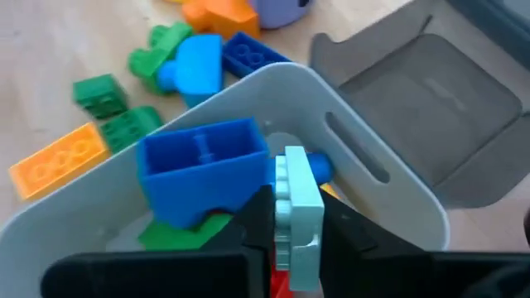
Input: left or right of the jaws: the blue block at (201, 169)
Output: left
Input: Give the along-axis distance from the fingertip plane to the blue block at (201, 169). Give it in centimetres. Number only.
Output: 2.4
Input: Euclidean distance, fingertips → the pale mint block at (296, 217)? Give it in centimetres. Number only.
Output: 3.2
